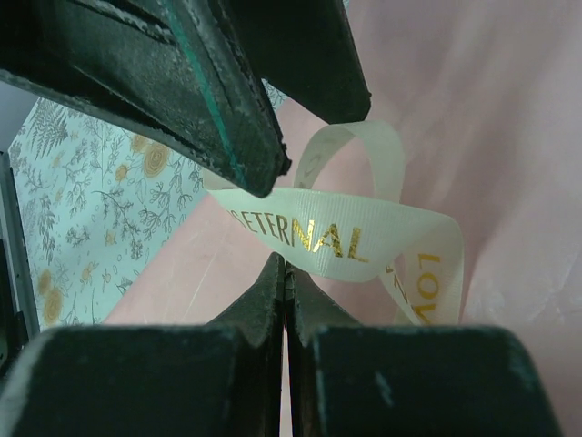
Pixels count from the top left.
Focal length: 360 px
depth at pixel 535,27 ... 12 centimeters
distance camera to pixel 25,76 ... 8 centimeters
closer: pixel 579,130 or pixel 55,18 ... pixel 55,18
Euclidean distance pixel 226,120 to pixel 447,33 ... 12 centimeters
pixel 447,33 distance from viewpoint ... 14 centimeters
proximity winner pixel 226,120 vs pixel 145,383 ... pixel 145,383
